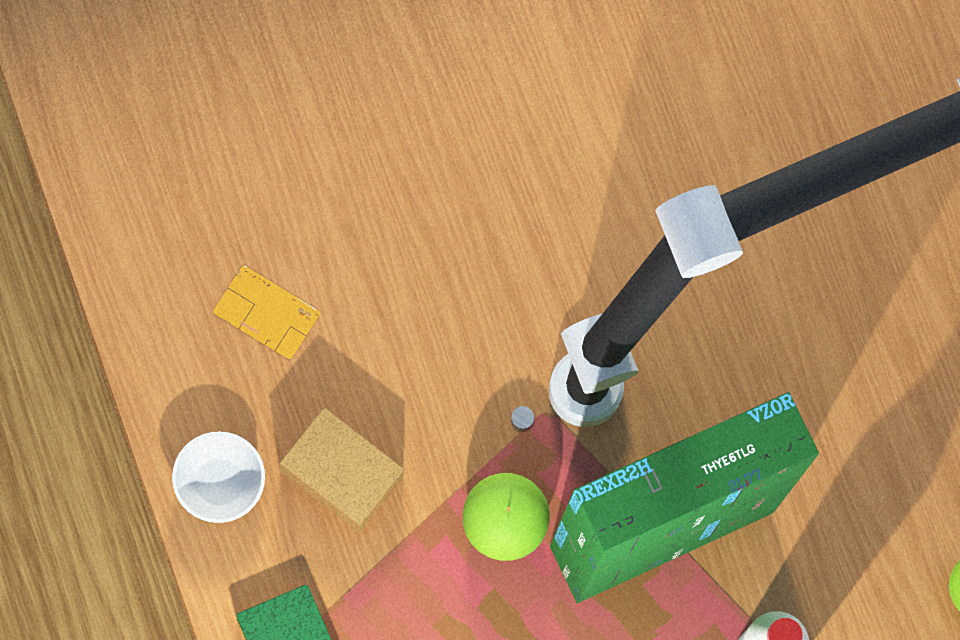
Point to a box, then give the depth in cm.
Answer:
(682, 497), 301.7 cm

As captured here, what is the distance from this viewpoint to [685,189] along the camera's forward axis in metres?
3.396

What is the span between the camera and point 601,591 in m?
3.299

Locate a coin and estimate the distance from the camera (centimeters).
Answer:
[522, 417], 333.8 centimeters

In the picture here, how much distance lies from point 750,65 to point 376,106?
1.176 feet

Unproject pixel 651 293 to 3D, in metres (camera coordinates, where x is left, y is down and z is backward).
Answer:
(-0.140, -0.022, -2.933)

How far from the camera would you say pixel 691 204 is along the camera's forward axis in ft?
9.190

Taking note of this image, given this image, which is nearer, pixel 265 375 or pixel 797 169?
pixel 797 169

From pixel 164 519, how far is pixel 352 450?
18.6cm

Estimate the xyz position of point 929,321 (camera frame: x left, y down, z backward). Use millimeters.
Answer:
(-422, 1, -3380)

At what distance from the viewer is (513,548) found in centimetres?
325.4

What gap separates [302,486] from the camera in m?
3.302

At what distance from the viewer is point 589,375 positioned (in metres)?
3.157

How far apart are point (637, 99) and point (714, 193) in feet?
2.005

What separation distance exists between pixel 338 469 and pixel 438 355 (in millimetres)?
156

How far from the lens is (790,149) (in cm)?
341.0

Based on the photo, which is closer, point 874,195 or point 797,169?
point 797,169

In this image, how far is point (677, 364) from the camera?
132.26 inches
